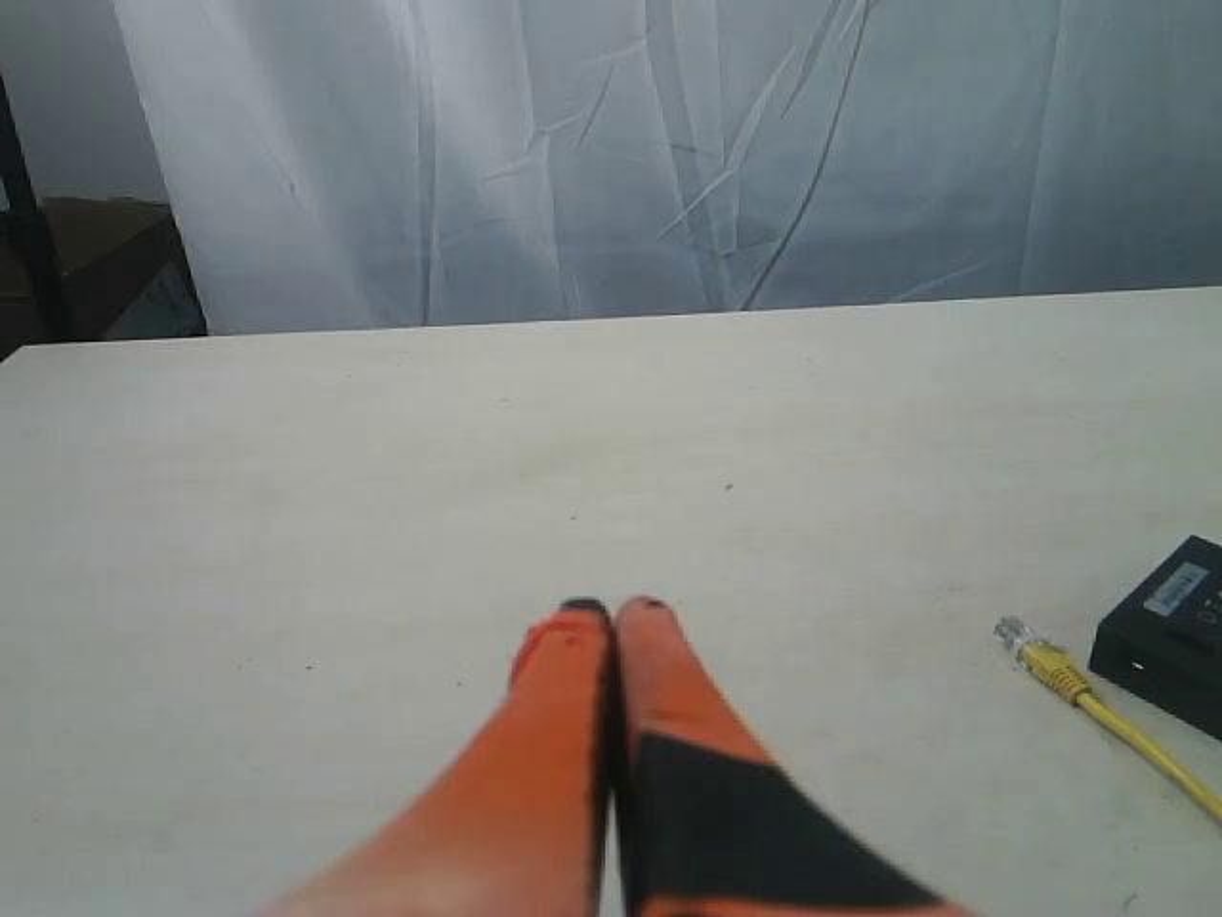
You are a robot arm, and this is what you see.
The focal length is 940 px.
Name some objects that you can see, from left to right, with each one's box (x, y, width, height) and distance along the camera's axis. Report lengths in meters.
1. brown cardboard box: [0, 199, 204, 160]; 0.883 m
2. white plastic sheet: [115, 0, 1107, 332]; 0.776 m
3. yellow ethernet cable: [995, 617, 227, 206]; 0.378 m
4. black box: [1090, 537, 132, 202]; 0.354 m

